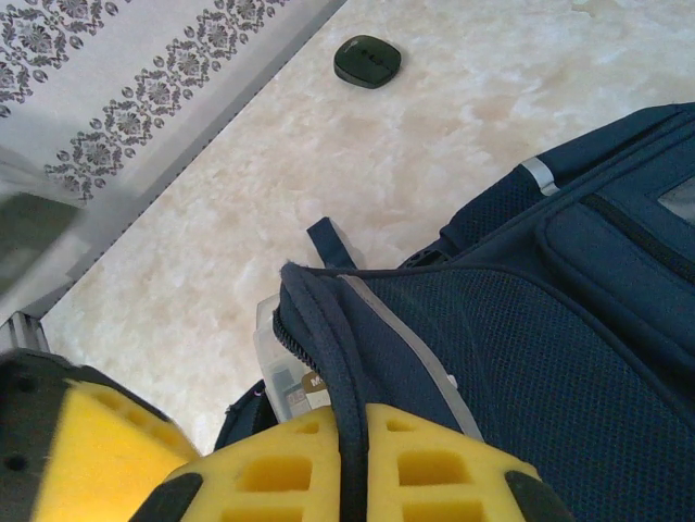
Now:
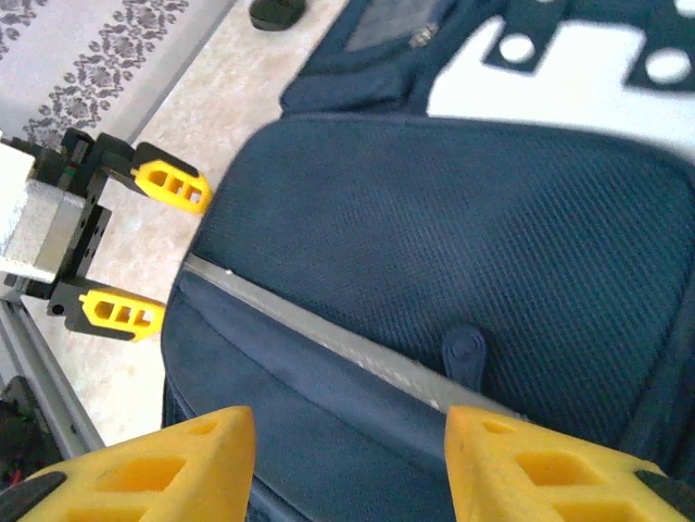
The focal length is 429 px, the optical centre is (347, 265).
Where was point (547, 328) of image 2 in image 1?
out of view
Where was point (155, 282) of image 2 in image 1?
[193, 365]
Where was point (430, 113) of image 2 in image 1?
hidden
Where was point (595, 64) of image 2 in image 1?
out of view
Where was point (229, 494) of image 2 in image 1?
on the gripper
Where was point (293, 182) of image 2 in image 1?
hidden
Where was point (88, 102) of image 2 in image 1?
[142, 119]
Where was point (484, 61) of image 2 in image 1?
out of view
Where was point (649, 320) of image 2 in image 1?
out of view
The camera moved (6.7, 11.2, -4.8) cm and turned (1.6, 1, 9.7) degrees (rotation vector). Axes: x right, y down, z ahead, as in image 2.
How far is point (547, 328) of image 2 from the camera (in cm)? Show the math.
In image 1: out of view, so can't triangulate
Depth ≈ 12.9 cm
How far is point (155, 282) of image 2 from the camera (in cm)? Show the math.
In image 1: (193, 365)
Lens distortion: small
Without the rotation = (193, 365) rotated by (-1.6, -1, -9.7) degrees = (204, 404)
Shift in y = 404 - 282 = 122 px
Pixels from centre = 404 - 265 = 139 px
Depth = (focal length × move down - pixels from centre × move ahead) / shift = (429 × 11.2 - 139 × (-4.8)) / 122 = (4804.8 - (-667.2)) / 122 = 5472 / 122 = 44.9 cm
